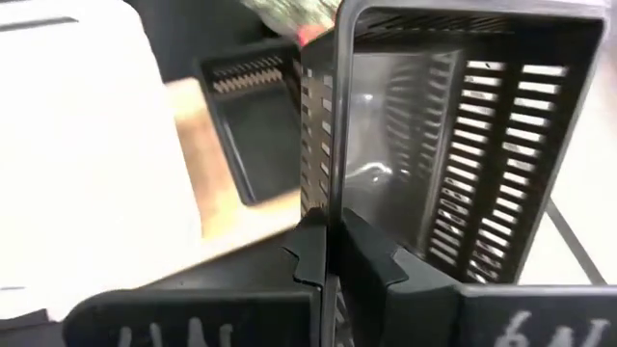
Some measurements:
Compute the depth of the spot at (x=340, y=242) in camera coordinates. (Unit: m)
~0.093 metres
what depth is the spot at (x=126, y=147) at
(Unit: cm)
~29.4 centimetres
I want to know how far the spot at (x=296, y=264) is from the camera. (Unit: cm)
~6.8 centimetres
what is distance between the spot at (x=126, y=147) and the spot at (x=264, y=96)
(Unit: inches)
~6.0 inches
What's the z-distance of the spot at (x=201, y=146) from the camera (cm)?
~32.9 centimetres
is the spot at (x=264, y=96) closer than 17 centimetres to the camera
No
